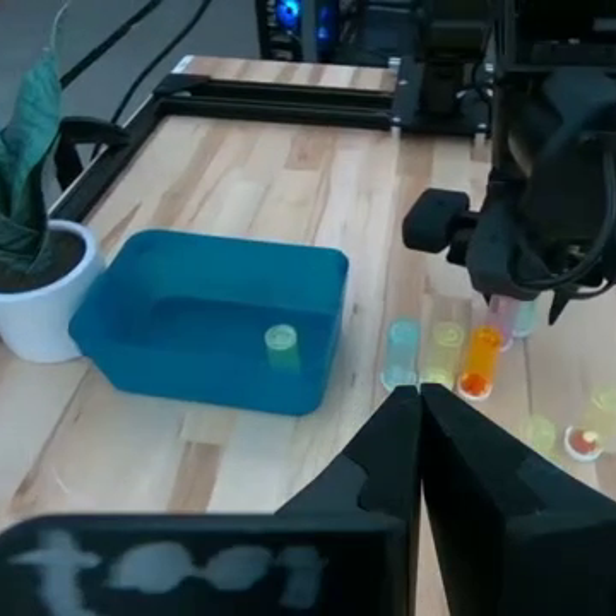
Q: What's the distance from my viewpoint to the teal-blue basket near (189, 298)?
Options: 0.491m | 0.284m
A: 0.491m
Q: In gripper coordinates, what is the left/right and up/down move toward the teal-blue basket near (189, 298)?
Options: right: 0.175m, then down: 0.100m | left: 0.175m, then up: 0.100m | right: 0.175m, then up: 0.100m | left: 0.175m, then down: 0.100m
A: left: 0.175m, then down: 0.100m
